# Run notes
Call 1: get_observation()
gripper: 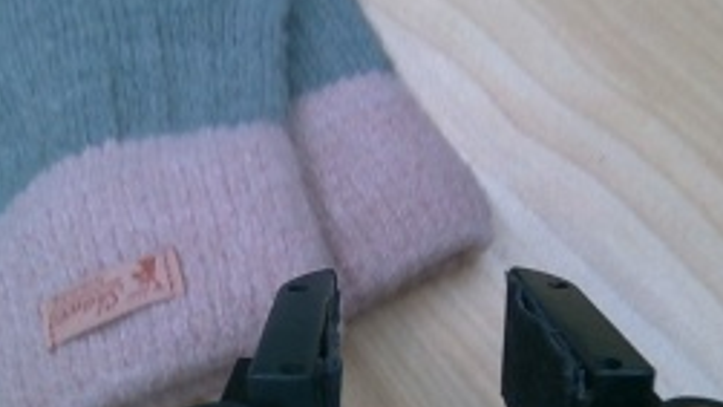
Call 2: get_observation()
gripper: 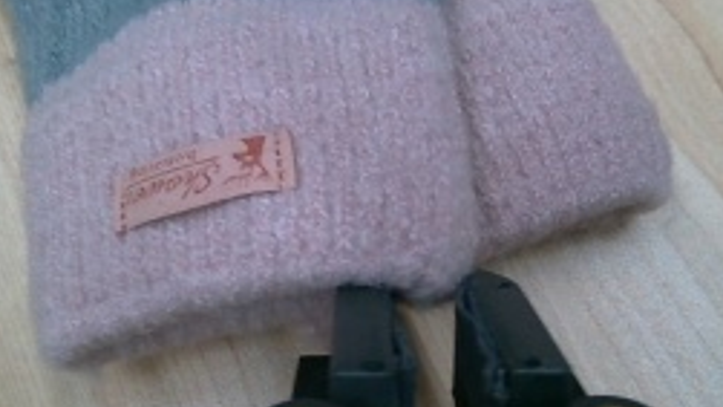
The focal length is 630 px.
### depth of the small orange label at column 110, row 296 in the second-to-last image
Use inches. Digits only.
5.2

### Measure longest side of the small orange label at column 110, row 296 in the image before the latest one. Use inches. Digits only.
1.2

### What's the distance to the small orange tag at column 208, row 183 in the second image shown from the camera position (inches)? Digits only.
3.6

